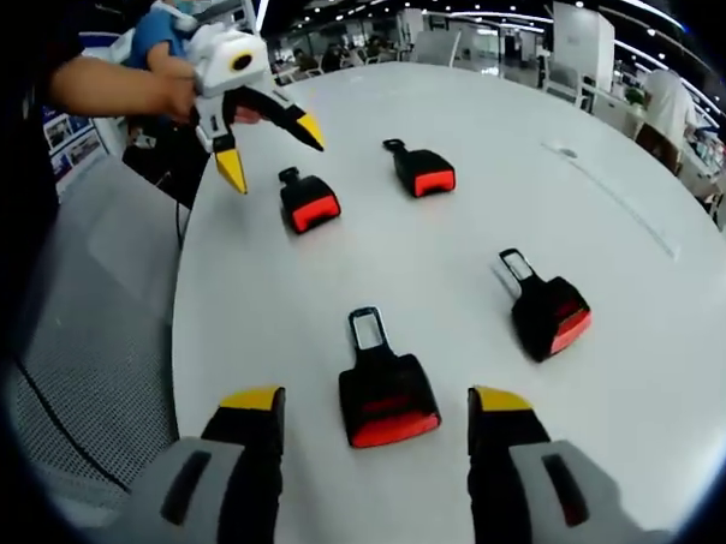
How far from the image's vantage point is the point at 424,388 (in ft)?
0.387

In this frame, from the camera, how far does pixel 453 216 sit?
0.224m

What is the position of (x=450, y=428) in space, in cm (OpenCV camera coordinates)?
(5.0, 9.0, 11.9)

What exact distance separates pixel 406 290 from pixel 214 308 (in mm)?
170

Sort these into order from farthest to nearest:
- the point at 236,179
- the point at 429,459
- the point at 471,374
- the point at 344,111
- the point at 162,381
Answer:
1. the point at 344,111
2. the point at 236,179
3. the point at 162,381
4. the point at 471,374
5. the point at 429,459

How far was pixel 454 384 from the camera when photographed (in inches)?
5.32

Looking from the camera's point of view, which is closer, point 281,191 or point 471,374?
point 471,374

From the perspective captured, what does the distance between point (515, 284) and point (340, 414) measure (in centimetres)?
15.5

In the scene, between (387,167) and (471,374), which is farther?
(387,167)

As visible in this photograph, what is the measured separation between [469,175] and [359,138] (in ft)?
0.650

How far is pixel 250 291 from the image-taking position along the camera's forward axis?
0.680 feet

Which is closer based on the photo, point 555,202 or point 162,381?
point 162,381

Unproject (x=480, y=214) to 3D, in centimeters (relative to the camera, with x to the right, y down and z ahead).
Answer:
(11.2, -5.6, 22.0)

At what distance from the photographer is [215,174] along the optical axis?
0.411 m

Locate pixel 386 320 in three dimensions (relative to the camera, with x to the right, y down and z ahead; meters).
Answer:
(0.016, 0.033, 0.171)

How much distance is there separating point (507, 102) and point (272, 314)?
0.723 meters

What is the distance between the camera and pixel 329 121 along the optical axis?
1.517 ft

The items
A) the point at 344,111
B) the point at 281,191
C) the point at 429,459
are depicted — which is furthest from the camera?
the point at 344,111

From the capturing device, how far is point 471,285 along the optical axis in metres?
0.176

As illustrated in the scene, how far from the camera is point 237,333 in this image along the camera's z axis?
18.2 centimetres

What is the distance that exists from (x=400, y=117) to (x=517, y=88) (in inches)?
26.51

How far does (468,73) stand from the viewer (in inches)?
32.00

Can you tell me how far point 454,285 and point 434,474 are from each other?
0.429 feet
